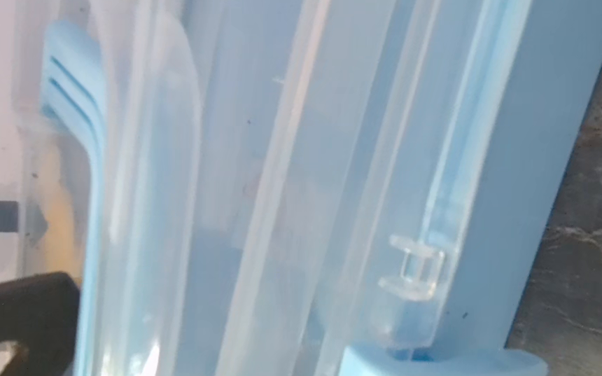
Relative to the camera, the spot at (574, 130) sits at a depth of 13.8 centimeters.
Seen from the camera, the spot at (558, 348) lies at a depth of 13.8 centimeters.
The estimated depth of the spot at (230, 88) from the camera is 8.2 centimeters.
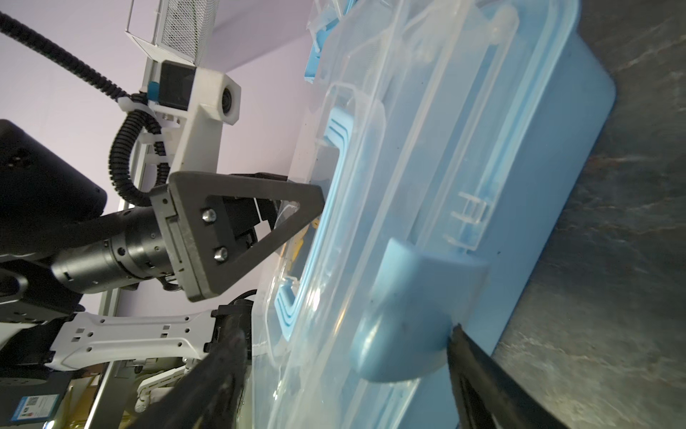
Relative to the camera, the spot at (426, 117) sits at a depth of 9.4 centimeters.
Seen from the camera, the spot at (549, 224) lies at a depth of 13.4 centimeters.
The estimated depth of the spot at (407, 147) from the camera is 9.9 centimeters.
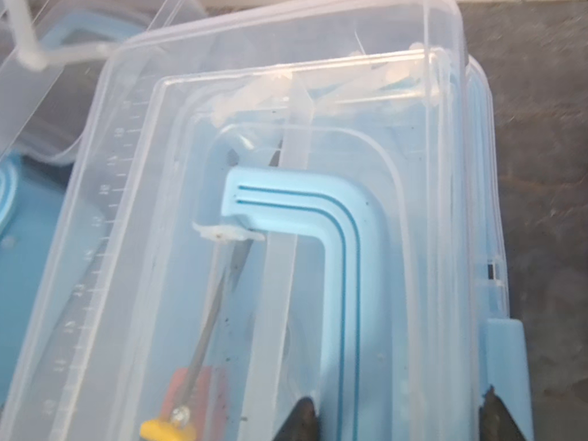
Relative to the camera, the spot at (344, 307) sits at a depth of 10.6 centimeters.
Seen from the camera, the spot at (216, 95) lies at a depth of 15.8 centimeters.
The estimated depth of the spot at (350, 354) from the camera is 10.2 centimeters.
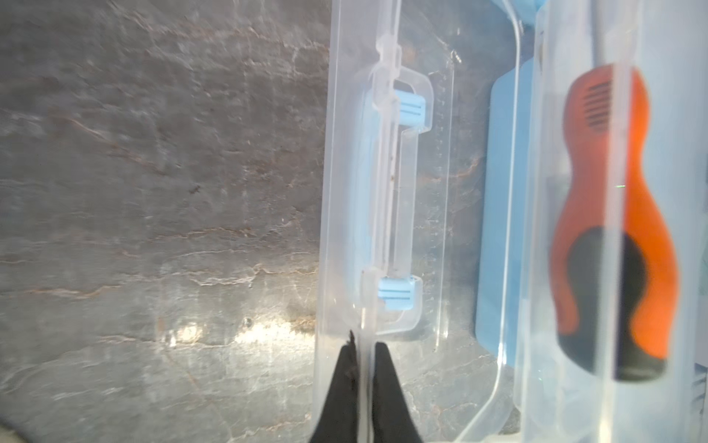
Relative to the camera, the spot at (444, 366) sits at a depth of 21.7 centimeters.
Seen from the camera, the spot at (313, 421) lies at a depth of 19.2 centimeters.
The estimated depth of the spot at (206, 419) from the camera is 16.5 centimeters.
